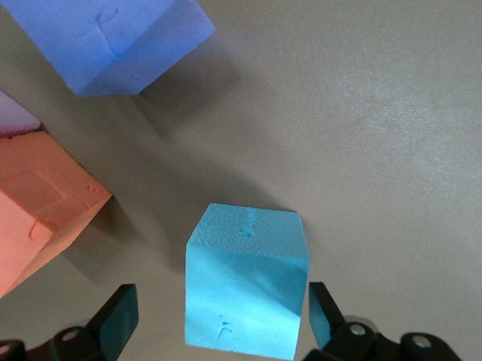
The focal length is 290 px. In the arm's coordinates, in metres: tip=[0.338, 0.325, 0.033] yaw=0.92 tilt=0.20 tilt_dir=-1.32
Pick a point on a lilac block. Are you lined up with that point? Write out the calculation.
Lilac block: pixel (17, 122)
Spot straight below the gripper: (223, 287)
Error right in the picture ≈ -0.127 m
Error up in the picture ≈ 0.091 m
Picture right, in the arm's axes = (cos(yaw), sin(yaw)) = (cos(0.92), sin(0.92)) = (0.606, 0.796)
Picture up, in the arm's axes = (-sin(yaw), cos(yaw)) = (-0.796, 0.606)
Move = error right × picture right + error up × picture up = -0.127 × (0.606, 0.796) + 0.091 × (-0.796, 0.606) = (-0.149, -0.046) m
New position = tip + move = (0.338, 0.325) + (-0.149, -0.046) = (0.189, 0.279) m
Length of the move = √((-0.149)² + (-0.046)²) = 0.156 m
Lined up (within 0.02 m)? 0.156 ≥ 0.02, so no
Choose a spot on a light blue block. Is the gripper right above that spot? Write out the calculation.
Light blue block: pixel (248, 261)
Spot straight below the gripper: (223, 287)
Error right in the picture ≈ 0.017 m
Error up in the picture ≈ 0.031 m
Picture right, in the arm's axes = (cos(yaw), sin(yaw)) = (cos(0.92), sin(0.92)) = (0.606, 0.796)
Picture up, in the arm's axes = (-sin(yaw), cos(yaw)) = (-0.796, 0.606)
Move = error right × picture right + error up × picture up = 0.017 × (0.606, 0.796) + 0.031 × (-0.796, 0.606) = (-0.014, 0.032) m
New position = tip + move = (0.338, 0.325) + (-0.014, 0.032) = (0.324, 0.357) m
Length of the move = √((-0.014)² + 0.032²) = 0.035 m
Lined up (within 0.02 m)? 0.035 ≥ 0.02, so no
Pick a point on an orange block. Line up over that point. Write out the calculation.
Orange block: pixel (50, 198)
Spot straight below the gripper: (223, 287)
Error right in the picture ≈ -0.094 m
Error up in the picture ≈ 0.052 m
Picture right, in the arm's axes = (cos(yaw), sin(yaw)) = (cos(0.92), sin(0.92)) = (0.606, 0.796)
Picture up, in the arm's axes = (-sin(yaw), cos(yaw)) = (-0.796, 0.606)
Move = error right × picture right + error up × picture up = -0.094 × (0.606, 0.796) + 0.052 × (-0.796, 0.606) = (-0.098, -0.043) m
New position = tip + move = (0.338, 0.325) + (-0.098, -0.043) = (0.240, 0.282) m
Length of the move = √((-0.098)² + (-0.043)²) = 0.107 m
Lined up already (within 0.02 m)? 0.107 ≥ 0.02, so no
